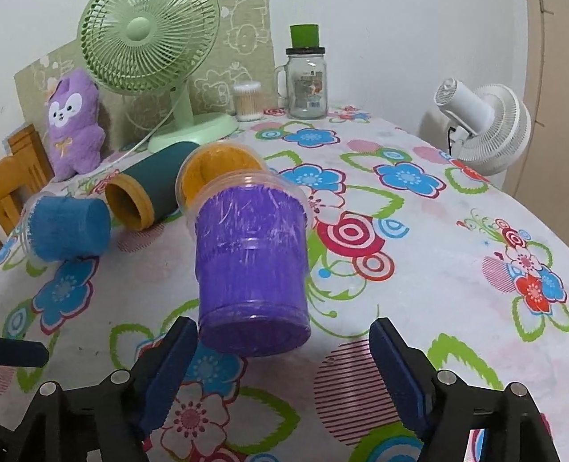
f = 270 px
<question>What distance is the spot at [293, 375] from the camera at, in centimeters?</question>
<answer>12.8 centimeters</answer>
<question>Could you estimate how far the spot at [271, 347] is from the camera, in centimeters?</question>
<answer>12.4 centimeters</answer>
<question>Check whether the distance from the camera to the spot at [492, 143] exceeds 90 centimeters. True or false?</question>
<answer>False</answer>
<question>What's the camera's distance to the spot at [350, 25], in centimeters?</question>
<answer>51.2 centimeters</answer>
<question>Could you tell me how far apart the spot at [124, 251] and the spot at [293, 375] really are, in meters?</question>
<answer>0.186 meters</answer>
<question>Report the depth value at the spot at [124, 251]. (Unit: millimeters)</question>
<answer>220 millimeters</answer>
